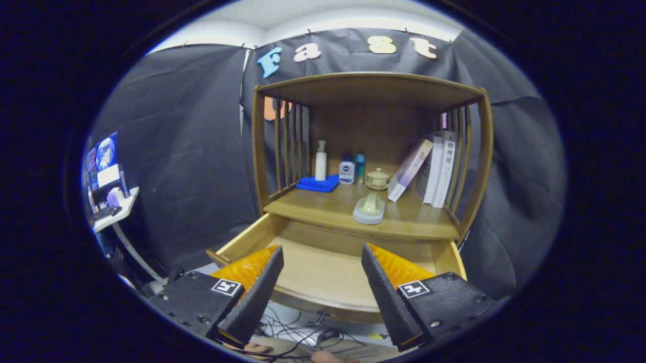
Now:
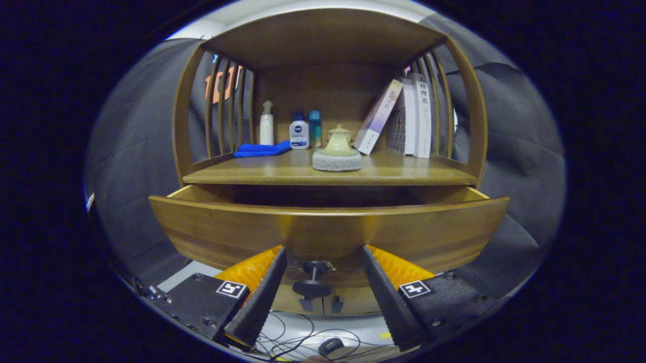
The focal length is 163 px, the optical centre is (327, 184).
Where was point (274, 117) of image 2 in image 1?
[327, 155]
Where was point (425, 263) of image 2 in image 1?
hidden
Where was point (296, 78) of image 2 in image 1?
[347, 120]
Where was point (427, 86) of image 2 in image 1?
[454, 145]
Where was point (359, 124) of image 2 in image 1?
[395, 169]
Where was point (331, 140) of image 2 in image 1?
[367, 200]
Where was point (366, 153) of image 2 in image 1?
[394, 200]
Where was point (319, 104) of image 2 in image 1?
[364, 146]
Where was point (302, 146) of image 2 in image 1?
[348, 182]
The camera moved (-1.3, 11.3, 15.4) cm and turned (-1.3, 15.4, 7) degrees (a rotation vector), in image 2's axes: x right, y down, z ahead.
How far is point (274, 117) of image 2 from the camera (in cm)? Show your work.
Same point in image 1: (327, 155)
Lens distortion: too large to triangulate
Estimated depth ~ 50.2 cm
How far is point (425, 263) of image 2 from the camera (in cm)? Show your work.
Same point in image 1: hidden, so can't triangulate
Estimated depth ~ 14.7 cm
